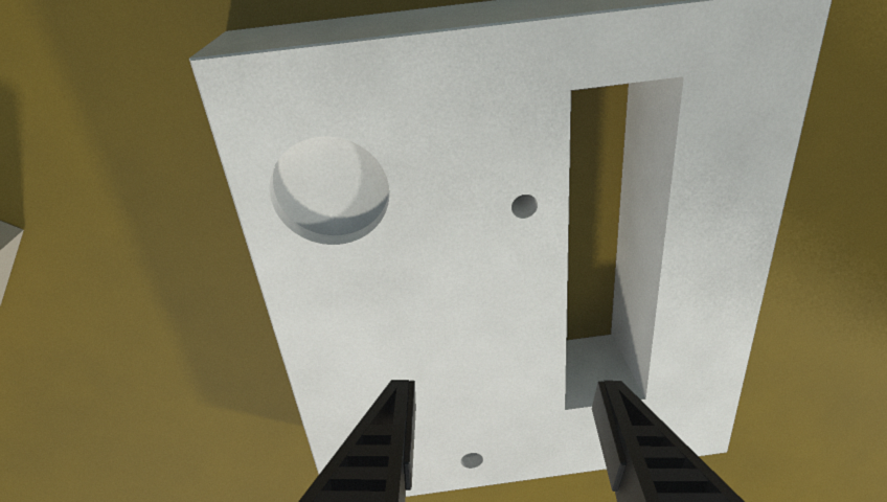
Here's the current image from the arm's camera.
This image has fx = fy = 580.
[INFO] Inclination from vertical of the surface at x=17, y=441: 90°
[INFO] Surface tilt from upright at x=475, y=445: 90°
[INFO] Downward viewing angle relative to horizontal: 59°
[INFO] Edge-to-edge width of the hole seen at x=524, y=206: 0.7 centimeters
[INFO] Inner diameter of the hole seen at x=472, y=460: 0.8 centimeters
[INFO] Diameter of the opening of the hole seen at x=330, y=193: 3.0 centimeters
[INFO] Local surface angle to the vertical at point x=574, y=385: 0°
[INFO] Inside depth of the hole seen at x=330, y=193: 0.5 centimeters
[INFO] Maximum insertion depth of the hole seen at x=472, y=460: 0.5 centimeters
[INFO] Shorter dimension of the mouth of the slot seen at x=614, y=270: 2.7 centimeters
